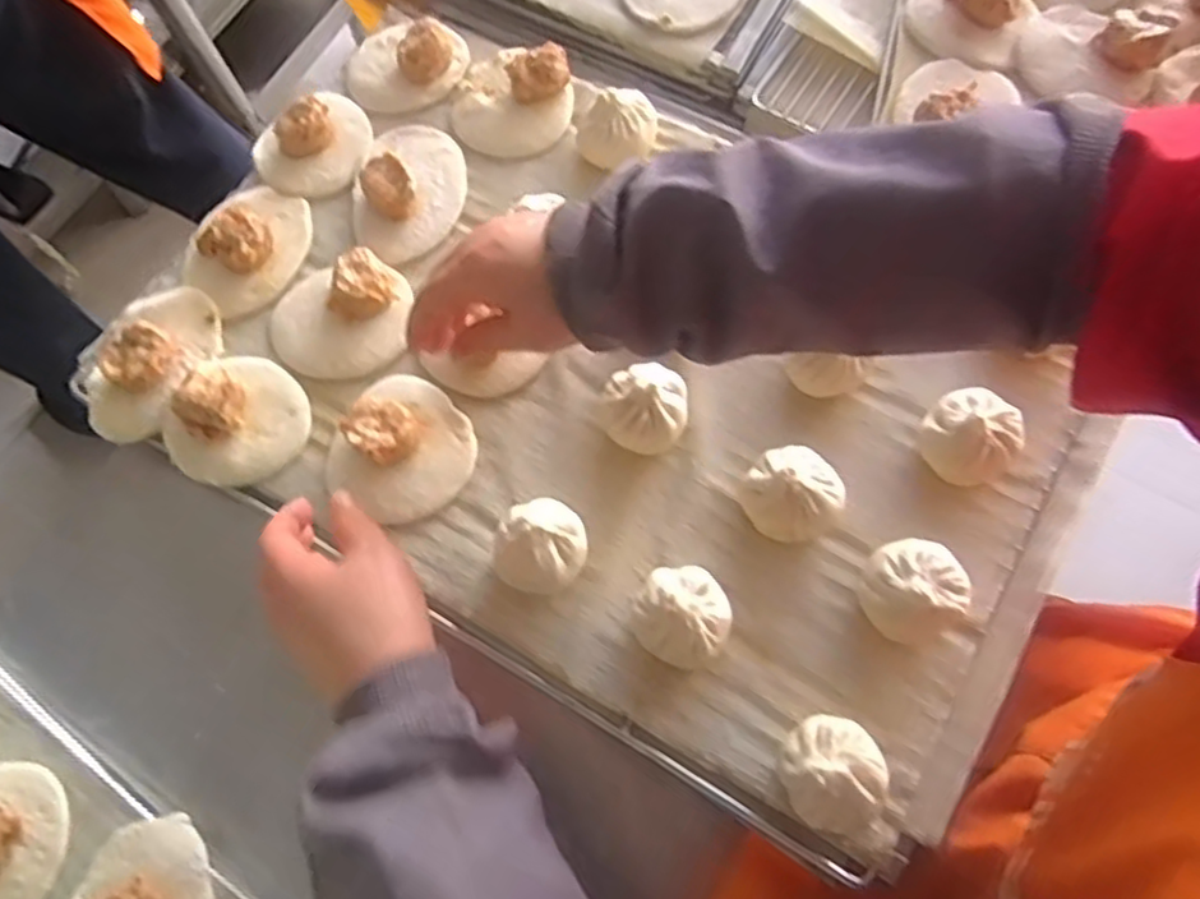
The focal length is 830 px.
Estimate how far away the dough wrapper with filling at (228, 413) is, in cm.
53.3
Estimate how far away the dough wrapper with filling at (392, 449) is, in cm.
52.2
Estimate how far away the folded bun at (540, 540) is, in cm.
48.7
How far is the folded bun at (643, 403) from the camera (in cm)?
51.1
